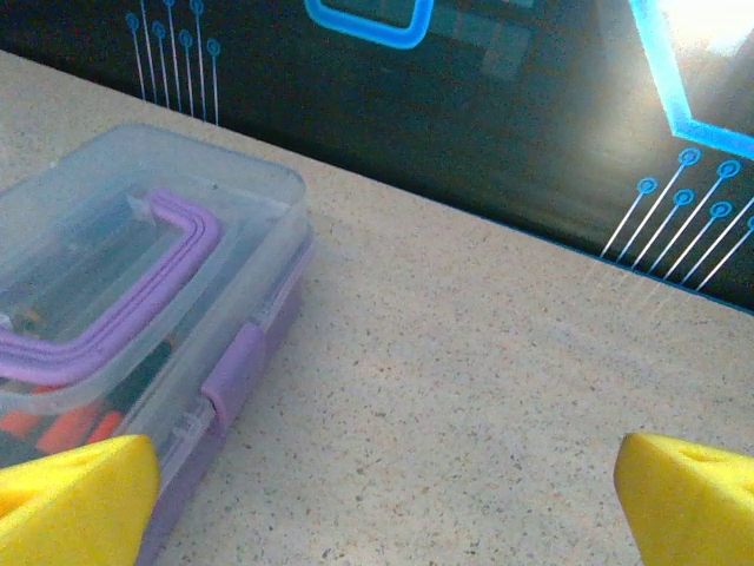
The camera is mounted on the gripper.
How much lateral travel brings the tool tip in line with the purple latch at (236, 359)? Reply in plain English.
Answer:
I'd say 8.1 centimetres to the left.
is the purple handle at (141, 301) on the gripper's right side
(Y/N)
Answer:
N
Determine the axial distance between the fingertips and the purple handle at (141, 301). Reply in plain English.
Answer:
13.3 centimetres ahead.
What forward distance along the gripper's pointing direction separates the fingertips from the purple latch at (236, 359)? Reply in plain English.
Answer:
14.3 centimetres forward.
